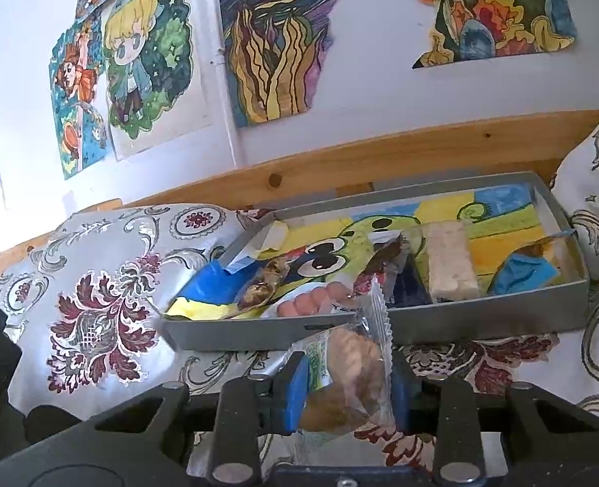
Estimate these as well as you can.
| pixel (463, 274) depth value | 24.6 centimeters |
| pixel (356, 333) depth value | 13.9 centimeters |
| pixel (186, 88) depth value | 62.7 centimeters |
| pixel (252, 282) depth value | 38.2 centimeters |
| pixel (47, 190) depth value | 90.1 centimeters |
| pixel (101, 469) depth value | 5.0 centimeters |
